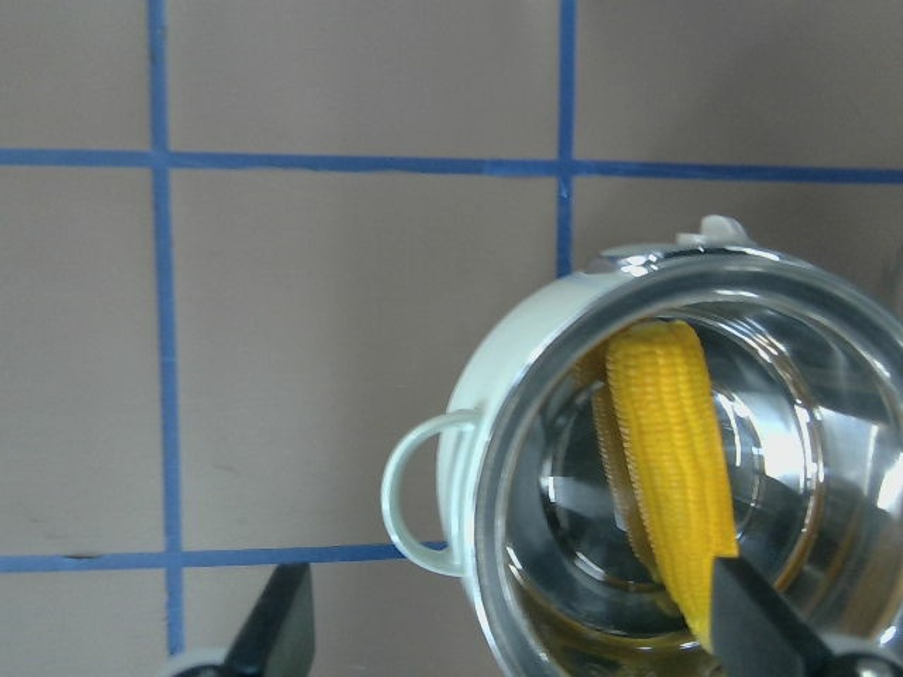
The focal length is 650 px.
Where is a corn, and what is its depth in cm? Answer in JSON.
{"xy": [656, 373], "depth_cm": 32.0}
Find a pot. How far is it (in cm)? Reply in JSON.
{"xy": [804, 353], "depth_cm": 34.0}
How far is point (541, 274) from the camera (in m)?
0.407
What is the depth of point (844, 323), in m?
0.296
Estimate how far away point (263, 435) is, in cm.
39.5
